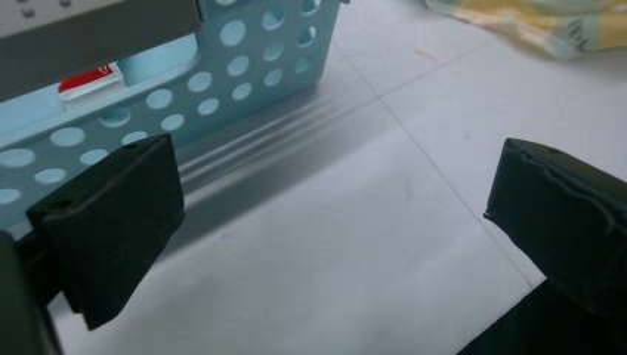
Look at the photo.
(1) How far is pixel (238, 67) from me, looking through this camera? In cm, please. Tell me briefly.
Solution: Seen from the camera, pixel (238, 67) lies at a depth of 11.9 centimeters.
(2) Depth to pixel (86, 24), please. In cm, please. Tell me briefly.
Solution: In this image, the depth of pixel (86, 24) is roughly 6.5 centimeters.
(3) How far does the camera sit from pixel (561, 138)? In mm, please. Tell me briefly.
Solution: The camera sees pixel (561, 138) at a depth of 166 millimeters.
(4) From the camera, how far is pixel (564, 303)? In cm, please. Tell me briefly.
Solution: Seen from the camera, pixel (564, 303) lies at a depth of 12.8 centimeters.
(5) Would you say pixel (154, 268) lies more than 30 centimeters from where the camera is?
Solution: nope
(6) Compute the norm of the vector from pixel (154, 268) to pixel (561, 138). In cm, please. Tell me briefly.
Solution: Straight-line distance, pixel (154, 268) to pixel (561, 138): 20.3 centimeters.
